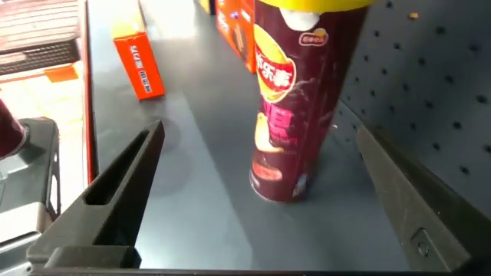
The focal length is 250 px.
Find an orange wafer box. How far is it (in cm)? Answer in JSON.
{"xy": [128, 30], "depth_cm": 31.8}
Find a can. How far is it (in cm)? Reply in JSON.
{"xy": [305, 29], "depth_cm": 13.3}
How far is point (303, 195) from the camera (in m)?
0.289
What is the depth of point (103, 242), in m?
0.070
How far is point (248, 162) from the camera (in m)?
0.314
